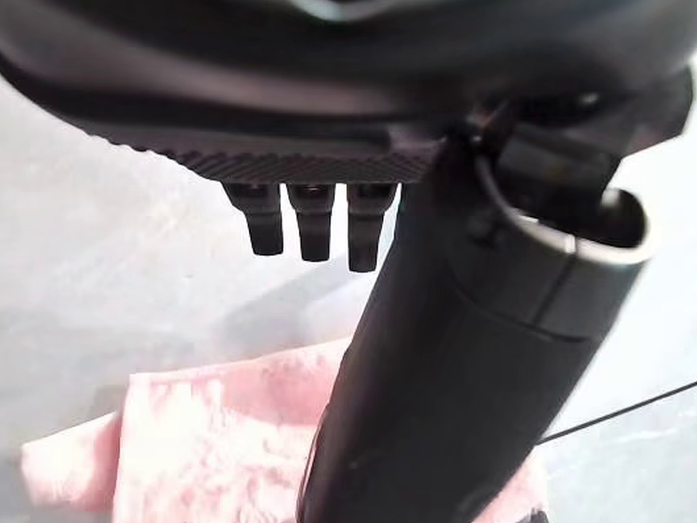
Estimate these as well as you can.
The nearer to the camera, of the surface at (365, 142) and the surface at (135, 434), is the surface at (365, 142).
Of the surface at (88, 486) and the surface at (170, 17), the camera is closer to the surface at (170, 17).
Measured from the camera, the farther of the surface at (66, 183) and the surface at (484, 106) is the surface at (66, 183).
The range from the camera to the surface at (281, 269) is 36.1 centimeters.
